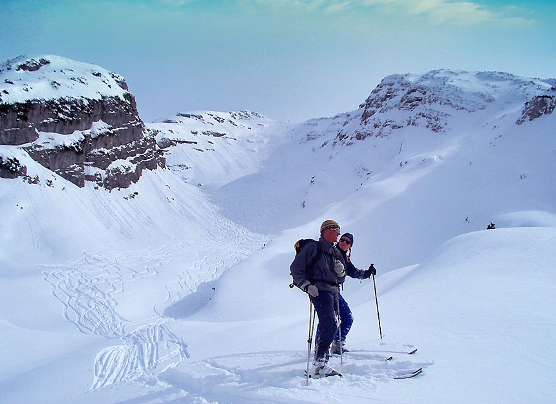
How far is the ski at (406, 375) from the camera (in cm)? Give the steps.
Edge pixels: (393, 379), (423, 369)
True size ~ 39.1 cm
Apparent size = sqrt((423 - 393)**2 + (379 - 369)**2) = 32 px
Focal length ~ 340 px
Distance from the camera = focal length * true size / apparent size = 340 * 39.1 / 32 = 415.4 cm
